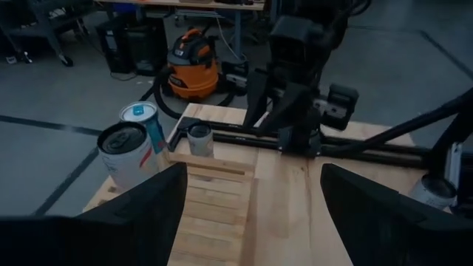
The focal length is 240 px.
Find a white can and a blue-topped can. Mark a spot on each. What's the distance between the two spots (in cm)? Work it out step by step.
White can: pixel (123, 141), depth ≈ 25.8 cm
Blue-topped can: pixel (138, 111), depth ≈ 34.4 cm
Gap in the image plane ≈ 4.5 cm
Depth gap = 34.4 - 25.8 = 8.6 cm
Straight-line distance = √(gap in the image plane² + depth gap²) = √(4.5² + 8.6²) = 9.7 cm
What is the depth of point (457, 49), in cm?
376.9
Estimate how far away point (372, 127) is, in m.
0.81
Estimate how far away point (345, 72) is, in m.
3.09
